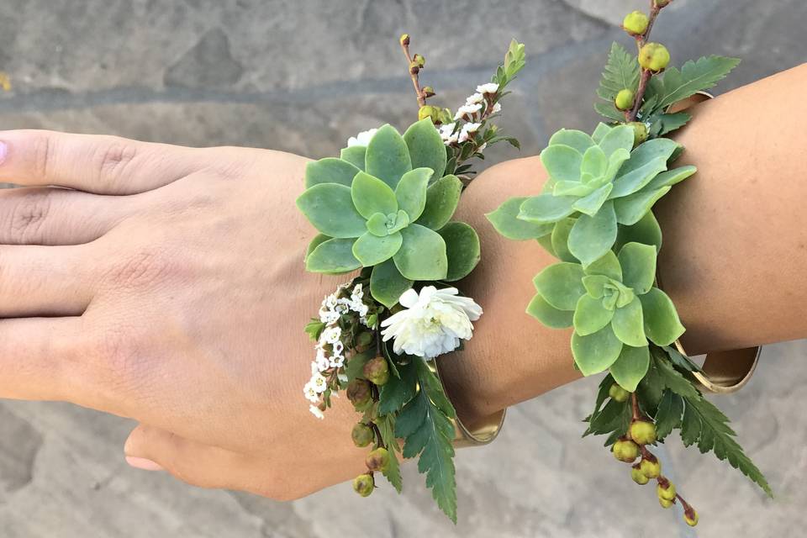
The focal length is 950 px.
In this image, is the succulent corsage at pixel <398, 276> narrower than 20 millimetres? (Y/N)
N
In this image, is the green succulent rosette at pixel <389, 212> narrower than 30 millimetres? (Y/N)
N
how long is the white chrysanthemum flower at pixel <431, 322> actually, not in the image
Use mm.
32 millimetres
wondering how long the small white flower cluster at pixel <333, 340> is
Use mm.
43 millimetres
